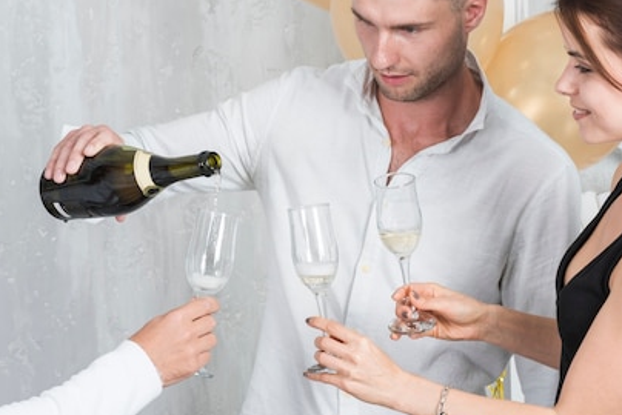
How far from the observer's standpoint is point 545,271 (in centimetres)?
179

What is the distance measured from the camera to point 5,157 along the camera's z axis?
95.6 inches

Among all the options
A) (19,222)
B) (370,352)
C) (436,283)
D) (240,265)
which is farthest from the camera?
(240,265)

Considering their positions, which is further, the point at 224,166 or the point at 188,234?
the point at 188,234

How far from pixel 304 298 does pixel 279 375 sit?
137mm

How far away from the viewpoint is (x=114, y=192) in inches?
71.6

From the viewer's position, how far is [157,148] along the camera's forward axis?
1.94m

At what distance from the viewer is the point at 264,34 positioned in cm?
295

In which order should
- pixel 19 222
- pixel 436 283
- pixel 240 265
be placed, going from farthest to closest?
pixel 240 265 → pixel 19 222 → pixel 436 283

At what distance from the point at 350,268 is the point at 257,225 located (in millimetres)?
1164

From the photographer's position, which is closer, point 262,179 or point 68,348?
point 262,179

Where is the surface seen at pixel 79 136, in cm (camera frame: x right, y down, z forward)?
(-35, -11, 180)

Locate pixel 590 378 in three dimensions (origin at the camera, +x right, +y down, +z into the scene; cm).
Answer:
(32, 20, 138)

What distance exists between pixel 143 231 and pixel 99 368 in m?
1.33

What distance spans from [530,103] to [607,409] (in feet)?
3.40

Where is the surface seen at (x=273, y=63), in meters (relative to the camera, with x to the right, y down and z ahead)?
(-0.09, -0.36, 2.96)

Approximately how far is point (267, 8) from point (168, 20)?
0.29 metres

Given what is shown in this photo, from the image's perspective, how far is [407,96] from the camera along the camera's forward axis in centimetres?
182

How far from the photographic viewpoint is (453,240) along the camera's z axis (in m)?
1.83

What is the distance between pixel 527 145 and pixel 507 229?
134 millimetres

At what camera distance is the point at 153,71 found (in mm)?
2734

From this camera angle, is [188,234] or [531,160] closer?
[531,160]

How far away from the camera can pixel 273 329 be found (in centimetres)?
191
